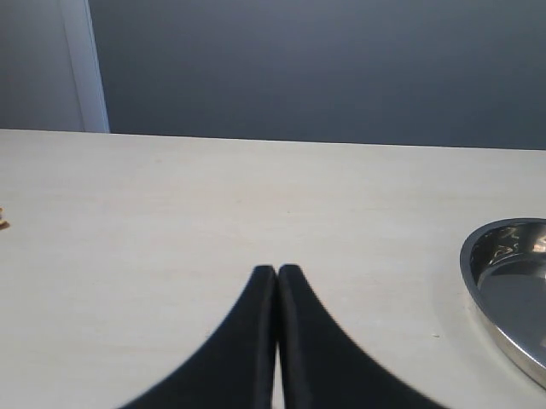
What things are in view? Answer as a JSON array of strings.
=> ["pale tabletop", "shiny dark metal bowl", "small brown object at the left edge", "black gripper fingers", "dark grey background"]
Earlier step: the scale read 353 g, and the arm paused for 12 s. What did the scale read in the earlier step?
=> 353 g
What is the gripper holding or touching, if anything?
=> The gripper doesn't appear to be holding or touching anything.
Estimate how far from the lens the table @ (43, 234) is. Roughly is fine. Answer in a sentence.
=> That's 0.46m.
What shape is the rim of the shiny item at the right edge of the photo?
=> Its rim is curved and looks round, though part of it is cut off by the photo's edge.
